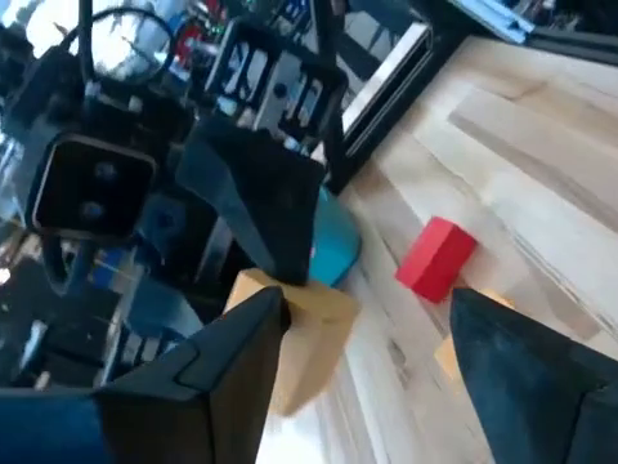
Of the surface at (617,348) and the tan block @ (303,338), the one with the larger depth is the surface at (617,348).
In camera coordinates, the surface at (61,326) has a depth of 415.1 centimetres.
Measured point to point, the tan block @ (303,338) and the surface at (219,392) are 5.3 centimetres apart.
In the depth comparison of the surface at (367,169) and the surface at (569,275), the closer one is the surface at (569,275).
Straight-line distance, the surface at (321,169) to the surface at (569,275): 17.4 centimetres.
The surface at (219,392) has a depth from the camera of 6.3 centimetres.
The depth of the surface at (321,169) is 17.9 centimetres.
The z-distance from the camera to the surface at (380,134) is 53.1 centimetres.
